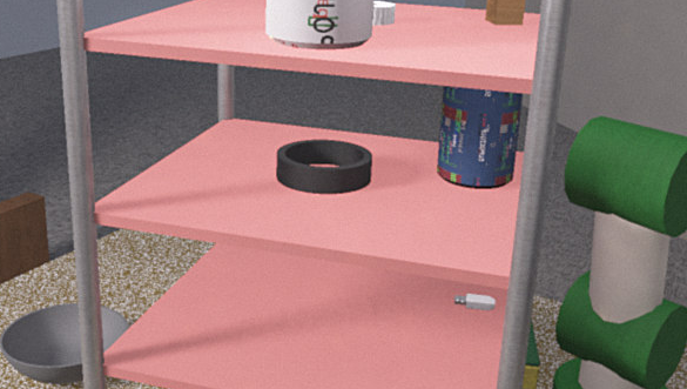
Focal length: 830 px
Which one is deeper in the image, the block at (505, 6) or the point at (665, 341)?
the point at (665, 341)
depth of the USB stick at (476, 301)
87.5 cm
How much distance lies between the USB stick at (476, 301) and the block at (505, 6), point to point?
30.4 cm
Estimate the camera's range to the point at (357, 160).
81.6 cm
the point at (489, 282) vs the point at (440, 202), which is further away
the point at (440, 202)
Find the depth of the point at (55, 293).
120.1 cm
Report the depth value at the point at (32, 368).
94.3 cm
